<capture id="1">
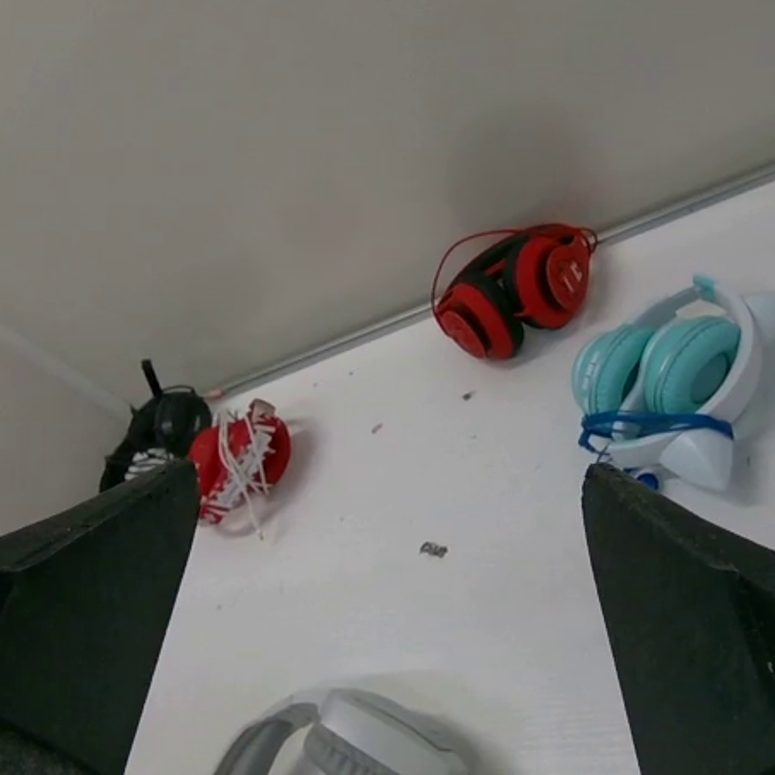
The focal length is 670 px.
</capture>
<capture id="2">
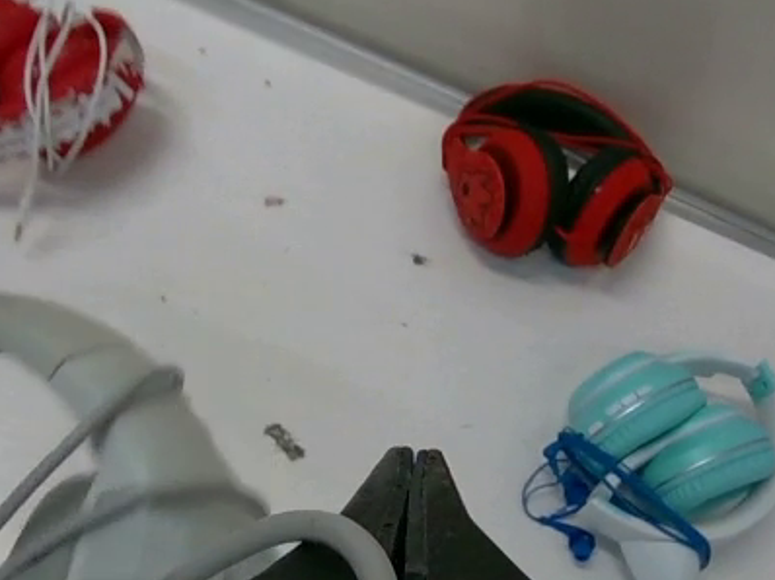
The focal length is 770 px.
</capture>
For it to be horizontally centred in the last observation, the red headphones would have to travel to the left.
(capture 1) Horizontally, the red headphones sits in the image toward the right.
